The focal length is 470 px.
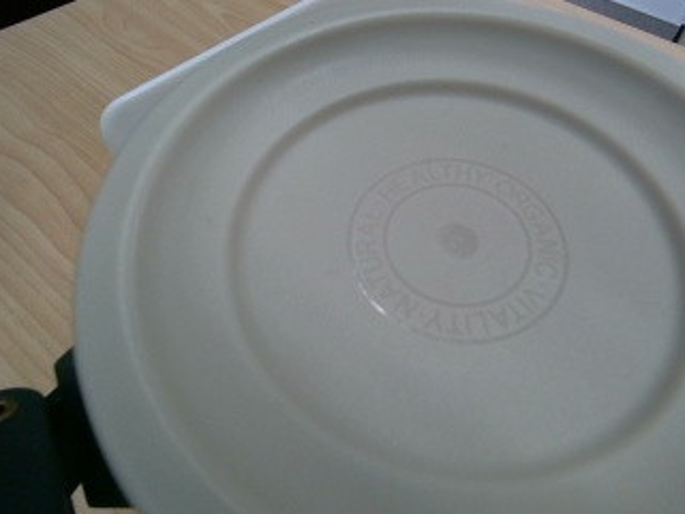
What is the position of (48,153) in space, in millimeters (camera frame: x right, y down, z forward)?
(-170, -60, 282)

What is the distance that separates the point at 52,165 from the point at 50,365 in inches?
5.00

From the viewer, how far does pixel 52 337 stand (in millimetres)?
213

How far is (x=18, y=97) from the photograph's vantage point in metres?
0.314

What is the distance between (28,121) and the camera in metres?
0.299

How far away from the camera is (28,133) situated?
292 millimetres

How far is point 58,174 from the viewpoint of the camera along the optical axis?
0.271m

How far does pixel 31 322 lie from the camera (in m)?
0.218

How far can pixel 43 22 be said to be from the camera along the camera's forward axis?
366 millimetres

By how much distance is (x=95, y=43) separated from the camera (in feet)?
1.140

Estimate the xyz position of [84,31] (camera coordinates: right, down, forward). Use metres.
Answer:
(-0.191, -0.168, 0.358)

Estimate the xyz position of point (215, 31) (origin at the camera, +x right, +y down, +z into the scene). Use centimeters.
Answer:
(-9.4, -16.8, 35.2)

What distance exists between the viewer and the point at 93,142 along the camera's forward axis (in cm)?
28.6
